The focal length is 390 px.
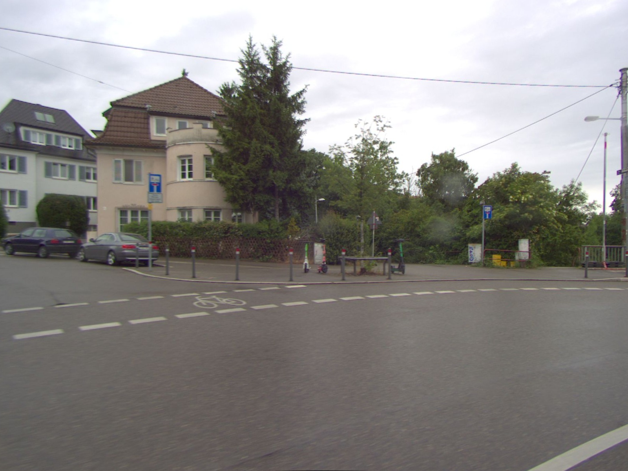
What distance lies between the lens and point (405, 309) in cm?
722

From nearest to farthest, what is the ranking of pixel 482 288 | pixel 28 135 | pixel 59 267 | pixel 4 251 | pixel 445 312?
pixel 445 312
pixel 482 288
pixel 59 267
pixel 4 251
pixel 28 135

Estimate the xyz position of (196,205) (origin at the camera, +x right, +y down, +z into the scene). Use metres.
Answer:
(-7.12, -1.74, 23.63)

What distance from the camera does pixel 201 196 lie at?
77.5 feet

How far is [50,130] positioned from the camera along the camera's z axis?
3766 cm

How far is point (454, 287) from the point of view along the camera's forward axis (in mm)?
10111

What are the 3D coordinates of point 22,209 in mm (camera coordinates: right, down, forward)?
(-25505, -2138, 34512)

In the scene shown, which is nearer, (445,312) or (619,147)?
(445,312)

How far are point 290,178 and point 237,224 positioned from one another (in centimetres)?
472

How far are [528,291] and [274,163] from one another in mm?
16708

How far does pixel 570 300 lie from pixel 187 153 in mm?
21454

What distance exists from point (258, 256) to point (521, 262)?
43.6 ft

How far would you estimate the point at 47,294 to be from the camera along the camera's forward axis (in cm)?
802

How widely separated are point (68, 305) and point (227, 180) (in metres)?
14.2

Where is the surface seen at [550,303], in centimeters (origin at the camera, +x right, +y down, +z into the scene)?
(503, 140, 806)

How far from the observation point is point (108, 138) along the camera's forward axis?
24492 millimetres

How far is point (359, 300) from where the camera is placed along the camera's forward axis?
7.91 metres

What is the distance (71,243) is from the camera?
64.2ft

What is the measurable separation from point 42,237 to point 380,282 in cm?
1706

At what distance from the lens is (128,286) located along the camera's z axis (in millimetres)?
9054

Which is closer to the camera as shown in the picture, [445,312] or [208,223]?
[445,312]

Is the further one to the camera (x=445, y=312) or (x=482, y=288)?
(x=482, y=288)

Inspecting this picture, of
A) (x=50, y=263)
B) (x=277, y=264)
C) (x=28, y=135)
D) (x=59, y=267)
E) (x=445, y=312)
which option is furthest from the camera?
(x=28, y=135)
